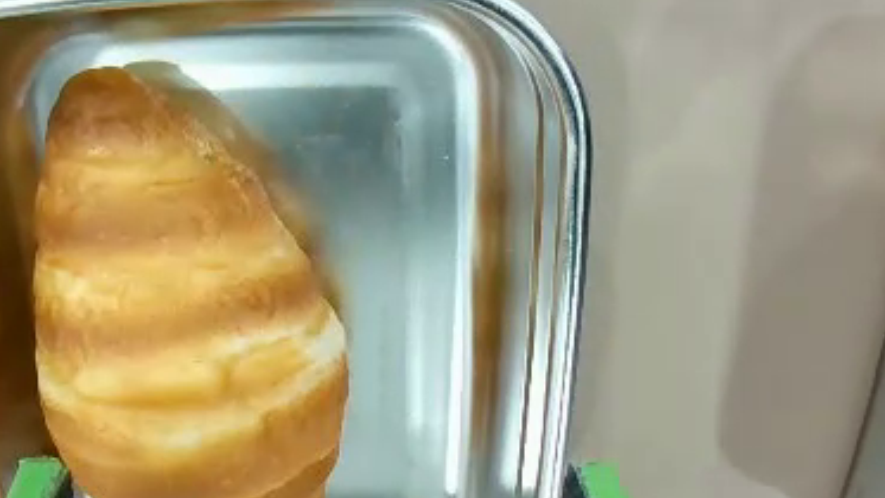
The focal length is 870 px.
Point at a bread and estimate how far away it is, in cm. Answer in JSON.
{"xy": [183, 340], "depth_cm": 16.7}
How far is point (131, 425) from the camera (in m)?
0.168
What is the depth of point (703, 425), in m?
0.218
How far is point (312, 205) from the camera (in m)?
0.198
